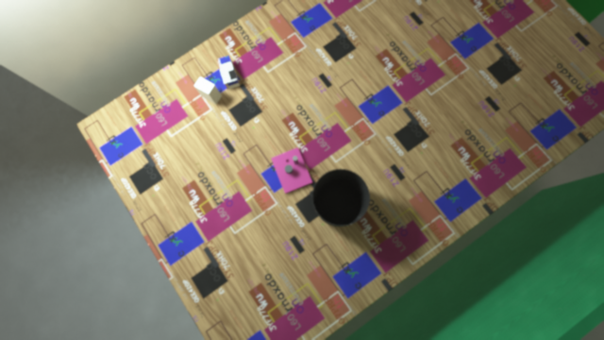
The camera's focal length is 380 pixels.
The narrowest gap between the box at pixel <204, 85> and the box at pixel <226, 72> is 2.1 cm.
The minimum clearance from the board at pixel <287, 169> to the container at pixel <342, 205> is 2.2 cm.
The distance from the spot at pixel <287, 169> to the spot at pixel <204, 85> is 27.5 cm.
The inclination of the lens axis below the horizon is 77 deg.
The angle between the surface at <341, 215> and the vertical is 90 deg.
